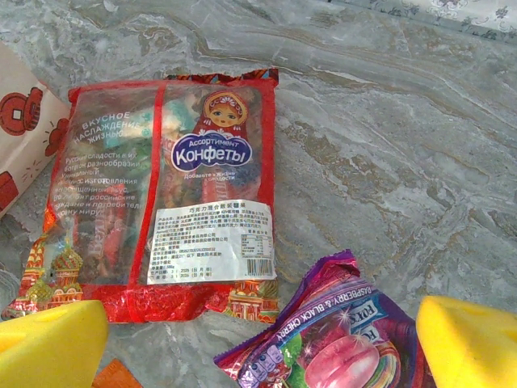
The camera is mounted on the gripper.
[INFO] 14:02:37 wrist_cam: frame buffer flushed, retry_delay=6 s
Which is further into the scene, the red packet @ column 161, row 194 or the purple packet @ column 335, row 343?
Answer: The red packet, I'd say.
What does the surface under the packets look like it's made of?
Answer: Grey veined stone, perhaps marble
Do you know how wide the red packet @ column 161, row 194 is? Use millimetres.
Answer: Approximately 188 millimeters.
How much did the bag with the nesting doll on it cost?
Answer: Can't tell from the photo
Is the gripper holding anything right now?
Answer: No, its yellow fingers are apart with nothing gripped between them.
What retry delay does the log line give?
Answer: 6 s
